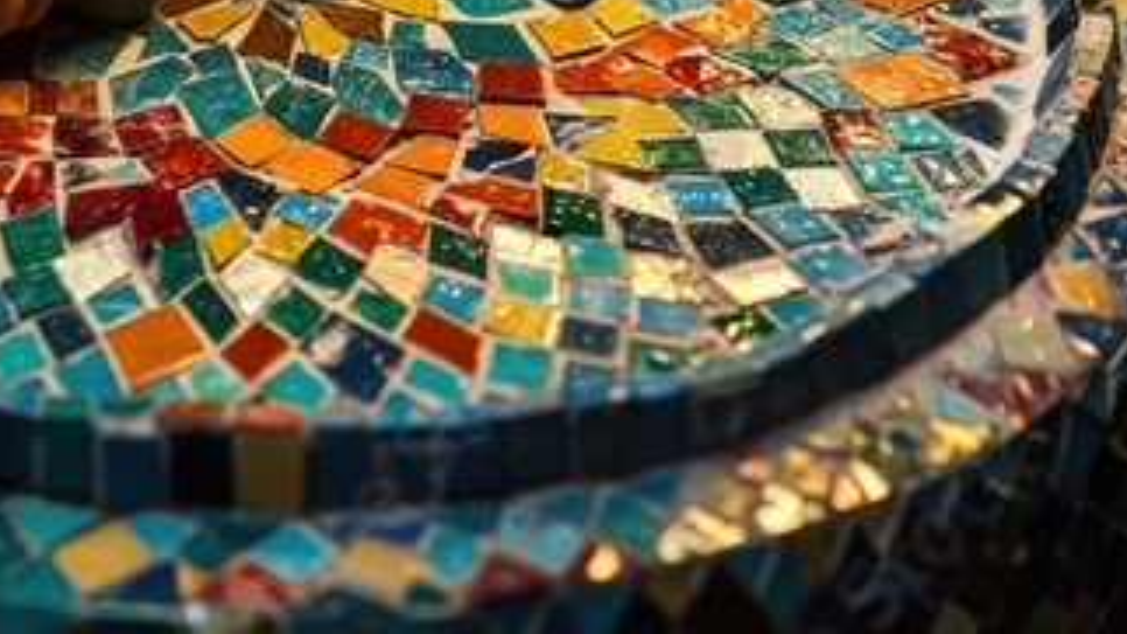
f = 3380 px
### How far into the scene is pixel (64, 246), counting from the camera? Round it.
Around 71 cm.

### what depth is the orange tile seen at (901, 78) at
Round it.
76 cm from the camera.

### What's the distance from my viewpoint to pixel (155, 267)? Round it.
I'd say 71 cm.

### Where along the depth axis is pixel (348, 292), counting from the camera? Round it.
Somewhere near 70 cm.

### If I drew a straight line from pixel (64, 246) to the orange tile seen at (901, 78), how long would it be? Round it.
I'd say 19 cm.

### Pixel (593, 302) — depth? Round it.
Close to 70 cm.

